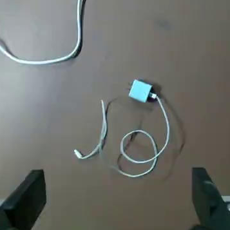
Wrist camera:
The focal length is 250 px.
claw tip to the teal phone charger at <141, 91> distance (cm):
41.5
